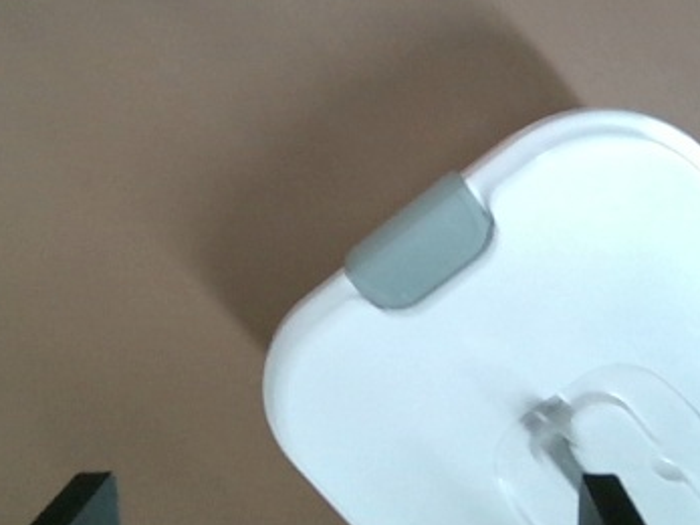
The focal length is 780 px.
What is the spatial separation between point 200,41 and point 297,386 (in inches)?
8.22

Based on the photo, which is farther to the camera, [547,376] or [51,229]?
[51,229]

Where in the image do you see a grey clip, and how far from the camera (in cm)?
(420, 243), 33.5 cm

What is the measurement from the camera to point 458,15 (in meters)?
0.42

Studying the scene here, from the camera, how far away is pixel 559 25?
0.41 m

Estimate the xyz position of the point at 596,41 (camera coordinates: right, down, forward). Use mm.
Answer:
(133, -119, 410)

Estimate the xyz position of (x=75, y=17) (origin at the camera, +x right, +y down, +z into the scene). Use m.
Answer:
(-0.157, -0.141, 0.451)

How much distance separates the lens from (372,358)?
14.12 inches

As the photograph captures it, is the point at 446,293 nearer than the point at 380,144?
Yes

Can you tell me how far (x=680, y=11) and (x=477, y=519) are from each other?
0.931 feet

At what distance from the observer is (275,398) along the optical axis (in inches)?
14.94

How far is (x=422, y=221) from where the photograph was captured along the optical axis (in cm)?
33.4

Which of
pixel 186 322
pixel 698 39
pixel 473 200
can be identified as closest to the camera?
pixel 473 200

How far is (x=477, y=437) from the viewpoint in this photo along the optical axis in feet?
1.21

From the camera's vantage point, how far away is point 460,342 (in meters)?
0.35

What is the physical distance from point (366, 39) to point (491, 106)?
79 mm

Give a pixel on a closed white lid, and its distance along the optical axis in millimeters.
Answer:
(634, 342), 348 millimeters

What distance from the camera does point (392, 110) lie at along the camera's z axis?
1.437ft

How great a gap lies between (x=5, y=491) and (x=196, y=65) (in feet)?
1.03
